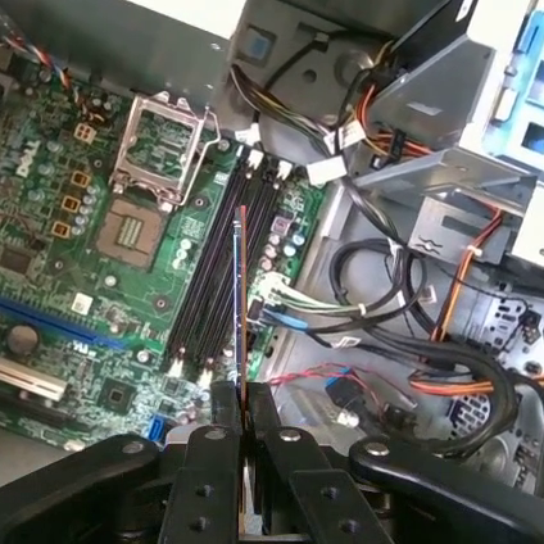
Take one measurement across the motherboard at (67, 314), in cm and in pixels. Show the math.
Actual size ~ 25.2 cm
Opposite edges: (2, 426), (187, 108)
Size in pixels = sqrt((187 - 2)**2 + (426 - 108)**2) = 368 px
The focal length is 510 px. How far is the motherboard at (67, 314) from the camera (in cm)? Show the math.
Distance = focal length * actual size / size in pixels = 510 * 25.2 / 368 = 34.9 cm
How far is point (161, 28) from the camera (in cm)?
22.8
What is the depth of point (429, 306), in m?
0.354
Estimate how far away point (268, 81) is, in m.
0.360
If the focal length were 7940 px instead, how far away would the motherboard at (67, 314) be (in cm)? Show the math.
Distance = focal length * actual size / size in pixels = 7940 * 25.2 / 368 = 543.7 cm
